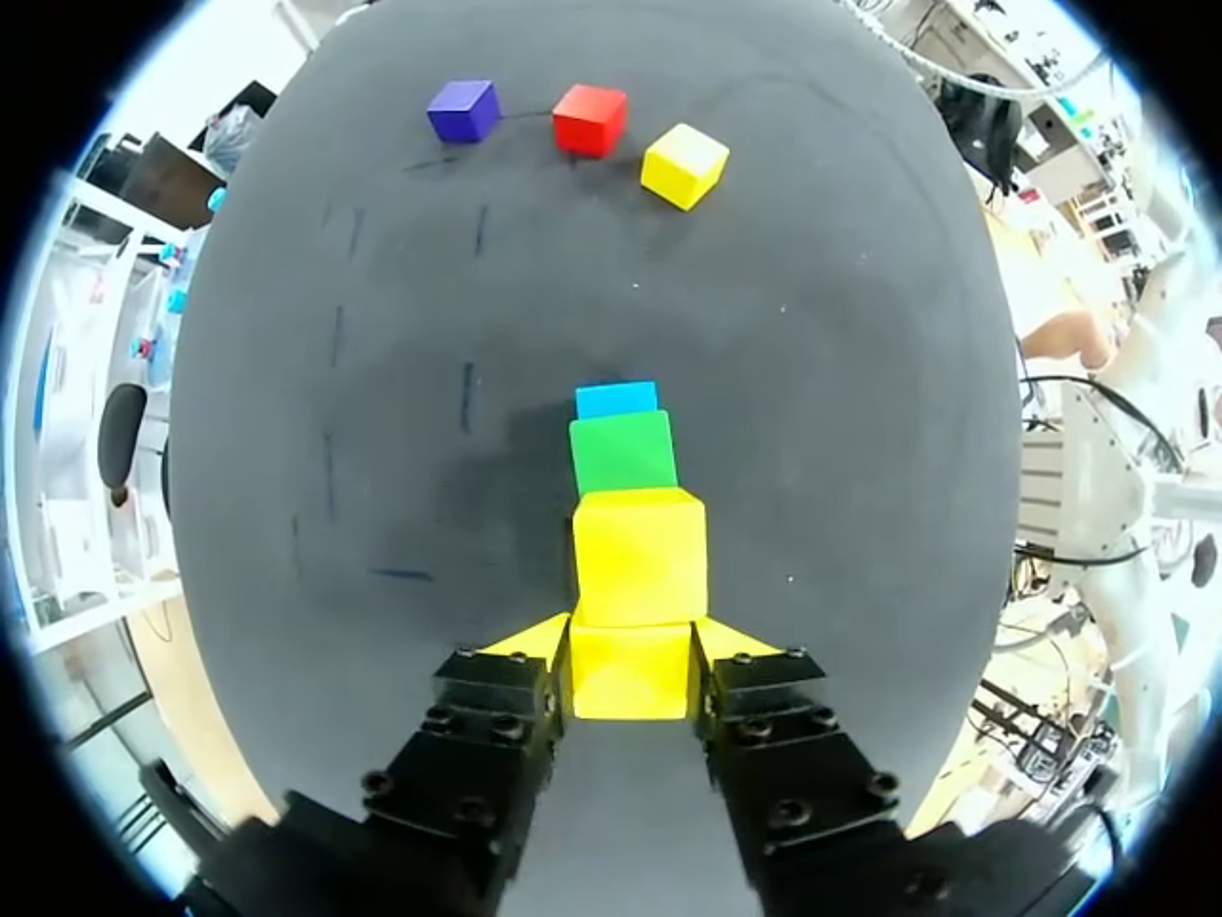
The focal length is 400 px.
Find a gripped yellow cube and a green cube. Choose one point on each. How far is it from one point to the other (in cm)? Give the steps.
Gripped yellow cube: pixel (631, 669), depth ~ 9.2 cm
Green cube: pixel (621, 449), depth ~ 12.0 cm
Offset in the image plane ~ 5.6 cm
Depth offset = 12.0 - 9.2 = 2.8 cm
Total distance = sqrt(offset in the image plane**2 + depth offset**2) = sqrt(5.6**2 + 2.8**2) = 6.3 cm
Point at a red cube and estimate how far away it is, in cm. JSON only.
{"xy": [587, 138], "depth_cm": 15.8}
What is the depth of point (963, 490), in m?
0.194
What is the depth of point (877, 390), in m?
0.187
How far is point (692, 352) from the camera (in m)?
0.181
